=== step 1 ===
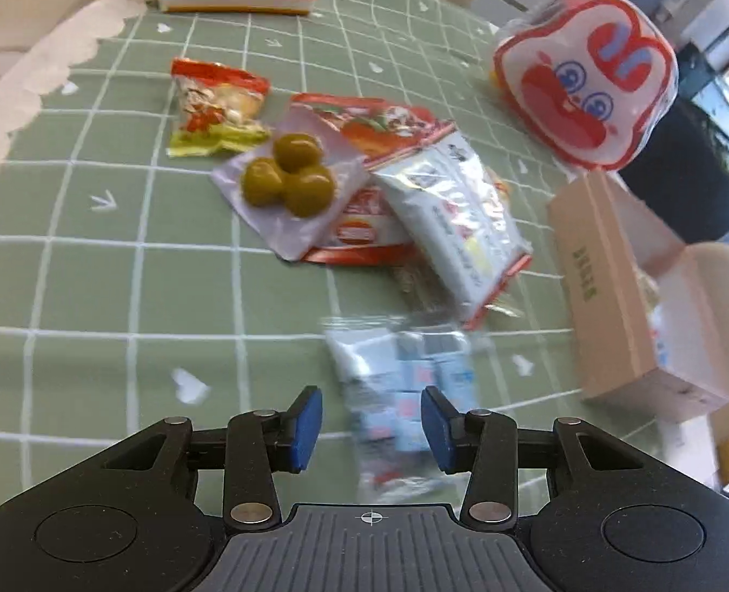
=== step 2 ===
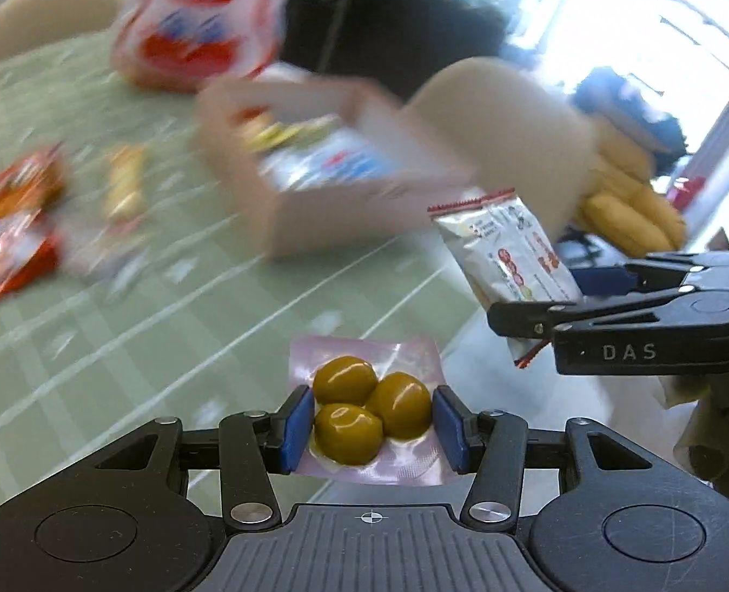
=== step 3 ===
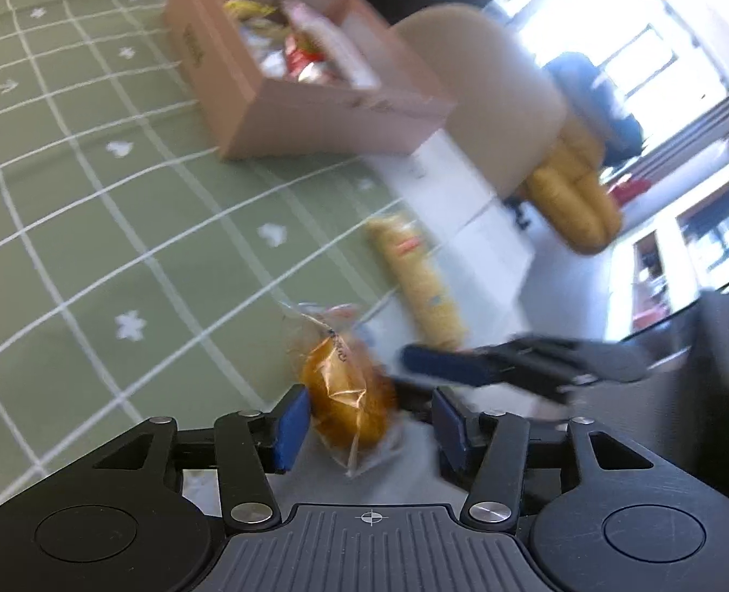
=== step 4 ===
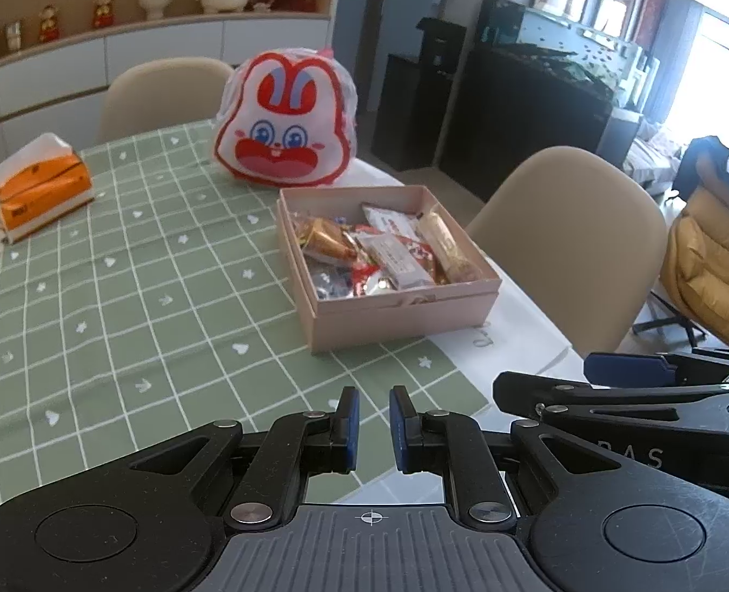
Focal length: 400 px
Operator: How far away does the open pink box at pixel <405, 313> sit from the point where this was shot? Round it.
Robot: Maybe 39 centimetres.
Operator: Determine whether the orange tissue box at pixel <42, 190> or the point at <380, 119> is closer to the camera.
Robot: The orange tissue box at pixel <42, 190> is the nearer one.
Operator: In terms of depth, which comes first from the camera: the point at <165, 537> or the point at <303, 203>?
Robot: The point at <165, 537> sits closer.
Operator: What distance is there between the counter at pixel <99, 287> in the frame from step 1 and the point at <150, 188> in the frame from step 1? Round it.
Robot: That's roughly 6 centimetres.
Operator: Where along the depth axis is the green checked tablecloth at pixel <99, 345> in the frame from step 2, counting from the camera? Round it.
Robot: Depth: 20 centimetres.
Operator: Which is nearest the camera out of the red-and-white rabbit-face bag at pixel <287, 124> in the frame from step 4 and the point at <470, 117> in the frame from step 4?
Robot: Going with the red-and-white rabbit-face bag at pixel <287, 124> in the frame from step 4.
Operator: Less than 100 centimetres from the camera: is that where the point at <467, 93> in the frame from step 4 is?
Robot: no
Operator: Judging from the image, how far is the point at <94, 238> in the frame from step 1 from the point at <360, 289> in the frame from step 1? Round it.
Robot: That's roughly 14 centimetres.
